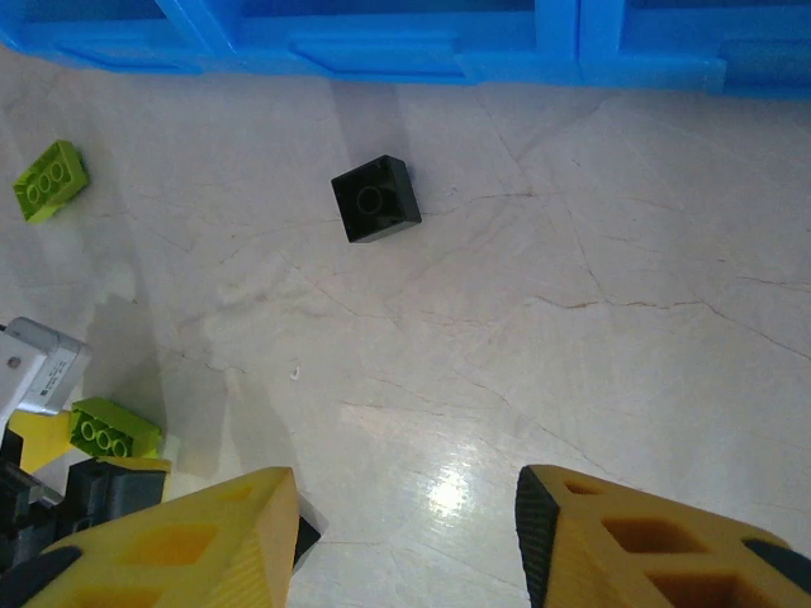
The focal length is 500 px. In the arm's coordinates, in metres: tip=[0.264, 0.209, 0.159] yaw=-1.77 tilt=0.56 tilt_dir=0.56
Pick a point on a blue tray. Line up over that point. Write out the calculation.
Blue tray: pixel (739, 47)
Spot straight below the gripper: (534, 361)
Offset right in the image ≈ 0.067 m
Offset up in the image ≈ 0.104 m
Image right, in the arm's axes = (cos(yaw), sin(yaw)) = (cos(-1.77), sin(-1.77)) = (-0.198, -0.980)
Image up, in the arm's axes = (-sin(yaw), cos(yaw)) = (0.980, -0.198)
Move = offset right * image right + offset up * image up = 0.067 * (-0.198, -0.980) + 0.104 * (0.980, -0.198) = (0.089, -0.086) m
New position = tip + move = (0.264, 0.209) + (0.089, -0.086) = (0.353, 0.123) m
Distance to move = sqrt(0.089^2 + (-0.086)^2) = 0.124 m
Lined up before moving (within 0.02 m)? 0.124 >= 0.02, so no
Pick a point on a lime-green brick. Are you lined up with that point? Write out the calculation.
Lime-green brick: pixel (55, 177)
Spot straight below the gripper: (534, 361)
Offset right in the image ≈ -0.320 m
Offset up in the image ≈ 0.111 m
Image right, in the arm's axes = (cos(yaw), sin(yaw)) = (cos(-1.77), sin(-1.77)) = (-0.198, -0.980)
Image up, in the arm's axes = (-sin(yaw), cos(yaw)) = (0.980, -0.198)
Move = offset right * image right + offset up * image up = -0.320 * (-0.198, -0.980) + 0.111 * (0.980, -0.198) = (0.172, 0.292) m
New position = tip + move = (0.264, 0.209) + (0.172, 0.292) = (0.436, 0.501) m
Distance to move = sqrt(0.172^2 + 0.292^2) = 0.339 m
Lined up (within 0.02 m)? 0.339 >= 0.02, so no
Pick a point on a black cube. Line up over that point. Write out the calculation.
Black cube: pixel (375, 193)
Spot straight below the gripper: (534, 361)
Offset right in the image ≈ -0.068 m
Offset up in the image ≈ 0.078 m
Image right, in the arm's axes = (cos(yaw), sin(yaw)) = (cos(-1.77), sin(-1.77)) = (-0.198, -0.980)
Image up, in the arm's axes = (-sin(yaw), cos(yaw)) = (0.980, -0.198)
Move = offset right * image right + offset up * image up = -0.068 * (-0.198, -0.980) + 0.078 * (0.980, -0.198) = (0.090, 0.051) m
New position = tip + move = (0.264, 0.209) + (0.090, 0.051) = (0.354, 0.260) m
Distance to move = sqrt(0.090^2 + 0.051^2) = 0.103 m
Lined up before moving (within 0.02 m)? 0.103 >= 0.02, so no
